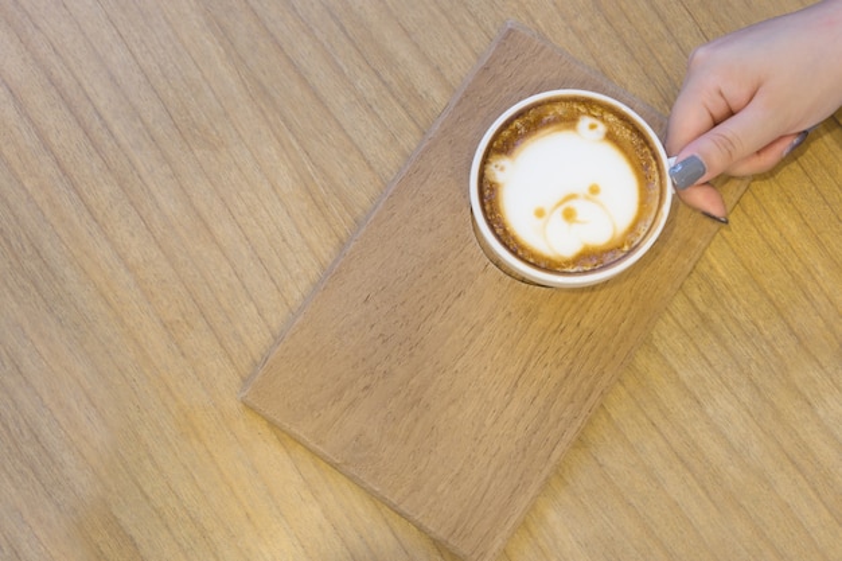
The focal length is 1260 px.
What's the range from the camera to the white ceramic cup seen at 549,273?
In this image, the depth of the white ceramic cup seen at 549,273 is roughly 21.7 inches.
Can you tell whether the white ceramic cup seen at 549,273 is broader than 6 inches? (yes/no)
no
